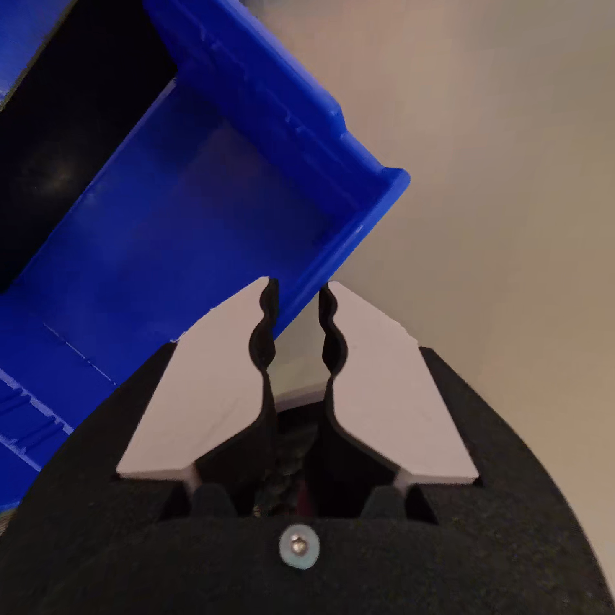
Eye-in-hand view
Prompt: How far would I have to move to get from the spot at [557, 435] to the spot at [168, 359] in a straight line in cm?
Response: They're about 26.8 cm apart.

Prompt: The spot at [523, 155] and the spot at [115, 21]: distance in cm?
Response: Just about 23.1 cm.

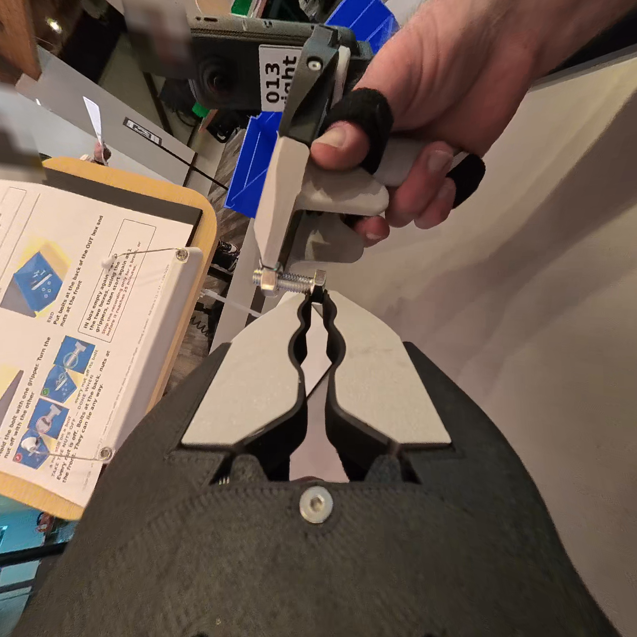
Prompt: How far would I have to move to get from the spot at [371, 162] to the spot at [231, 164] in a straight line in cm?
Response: They're about 469.1 cm apart.

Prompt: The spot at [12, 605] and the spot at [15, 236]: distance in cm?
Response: Just about 561.3 cm.

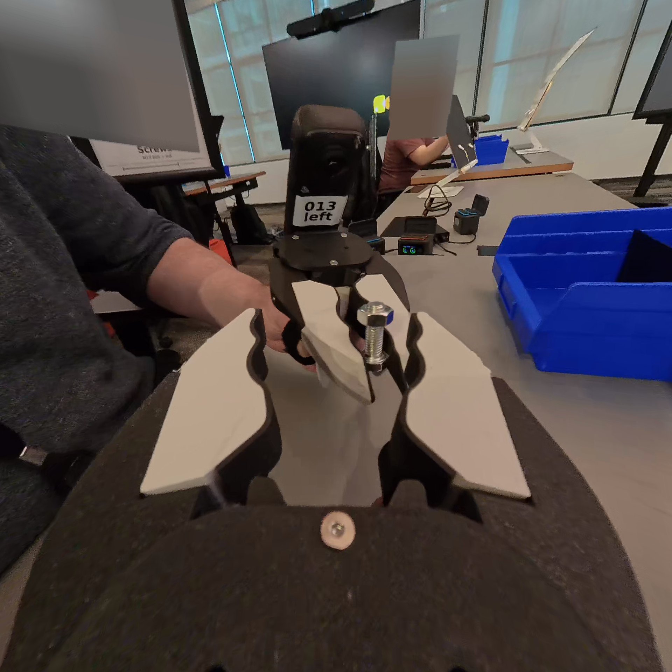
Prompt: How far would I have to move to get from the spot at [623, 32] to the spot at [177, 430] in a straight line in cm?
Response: They're about 558.3 cm apart.

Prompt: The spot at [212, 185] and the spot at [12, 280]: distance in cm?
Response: Just about 263.8 cm.

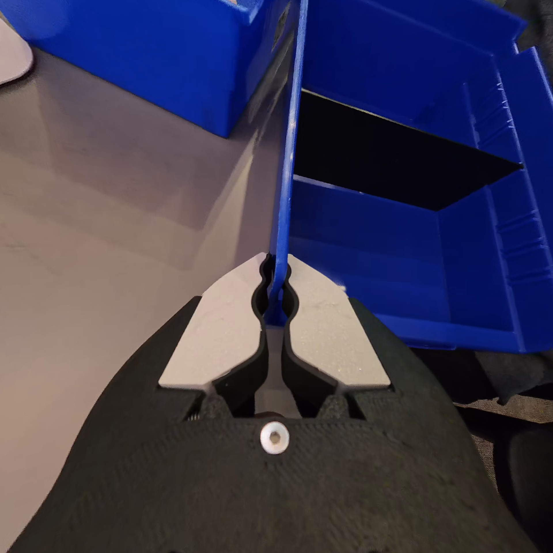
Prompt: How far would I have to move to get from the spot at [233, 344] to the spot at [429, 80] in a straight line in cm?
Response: They're about 34.3 cm apart.

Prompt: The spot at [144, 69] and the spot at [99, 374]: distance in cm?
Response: Just about 23.1 cm.

